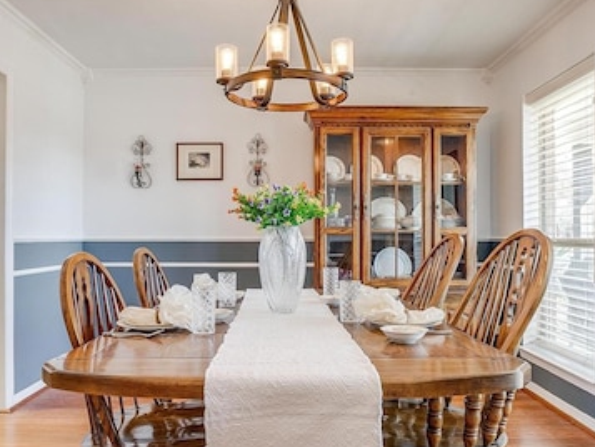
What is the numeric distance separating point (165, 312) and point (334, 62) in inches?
47.0

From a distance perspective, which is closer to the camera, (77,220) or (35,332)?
(35,332)

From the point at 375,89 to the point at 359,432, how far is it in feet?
11.4

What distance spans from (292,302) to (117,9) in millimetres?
2178

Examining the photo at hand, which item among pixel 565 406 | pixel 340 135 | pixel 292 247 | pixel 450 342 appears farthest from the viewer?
pixel 340 135

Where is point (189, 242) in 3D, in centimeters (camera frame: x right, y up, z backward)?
(-83, -15, -416)

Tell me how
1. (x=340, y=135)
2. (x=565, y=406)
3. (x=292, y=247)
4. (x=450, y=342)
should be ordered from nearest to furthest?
(x=450, y=342), (x=292, y=247), (x=565, y=406), (x=340, y=135)

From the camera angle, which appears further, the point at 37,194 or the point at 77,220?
the point at 77,220

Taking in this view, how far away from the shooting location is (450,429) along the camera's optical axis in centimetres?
155

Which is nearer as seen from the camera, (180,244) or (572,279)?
(572,279)

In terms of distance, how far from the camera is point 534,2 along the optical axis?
3100 mm

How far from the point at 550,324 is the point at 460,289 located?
2.02 ft

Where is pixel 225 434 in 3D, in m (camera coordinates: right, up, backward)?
(-0.15, -0.43, -1.09)

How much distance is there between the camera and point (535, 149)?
145 inches

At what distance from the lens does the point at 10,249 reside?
10.1ft

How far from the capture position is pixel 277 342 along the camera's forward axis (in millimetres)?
1358

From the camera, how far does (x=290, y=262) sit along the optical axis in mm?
1791

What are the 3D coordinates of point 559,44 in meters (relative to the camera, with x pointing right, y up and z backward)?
(1.52, 1.04, -3.27)

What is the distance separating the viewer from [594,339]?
2960mm

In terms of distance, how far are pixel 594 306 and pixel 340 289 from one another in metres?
1.87

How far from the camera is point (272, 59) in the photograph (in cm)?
192

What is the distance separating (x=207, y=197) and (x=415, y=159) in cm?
157

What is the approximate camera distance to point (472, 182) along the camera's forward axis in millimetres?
3784
